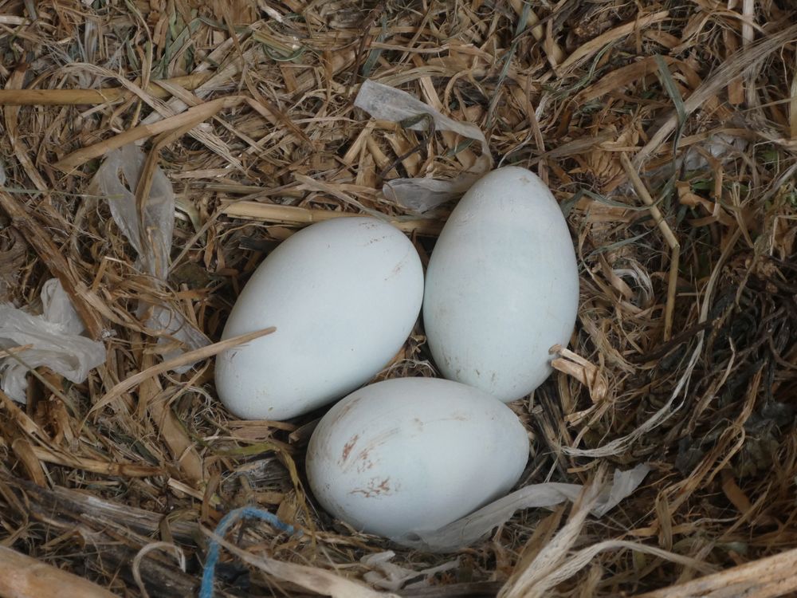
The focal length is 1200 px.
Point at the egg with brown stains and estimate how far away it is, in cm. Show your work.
Pixel: (414, 454)
Endpoints: (308, 472), (528, 437)
Size in pixels = sqrt((528 - 308)^2 + (472 - 437)^2) = 223 px
True size ≈ 6.0 cm
Distance from the camera = focal length * true size / size in pixels = 1200 * 6.0 / 223 = 32.3 cm
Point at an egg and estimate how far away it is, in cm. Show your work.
Pixel: (501, 286)
Endpoints: (488, 391), (516, 167)
Size in pixels = sqrt((516 - 488)^2 + (391 - 167)^2) = 226 px
True size ≈ 6.5 cm
Distance from the camera = focal length * true size / size in pixels = 1200 * 6.5 / 226 = 34.5 cm
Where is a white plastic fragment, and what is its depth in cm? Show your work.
Pixel: (517, 502)
Endpoints: (393, 540), (646, 474)
Size in pixels = sqrt((646 - 393)^2 + (540 - 474)^2) = 261 px
True size ≈ 7.2 cm
Distance from the camera = focal length * true size / size in pixels = 1200 * 7.2 / 261 = 33.1 cm
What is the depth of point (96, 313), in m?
0.339
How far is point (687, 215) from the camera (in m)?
0.366
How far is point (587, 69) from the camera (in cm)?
37.6
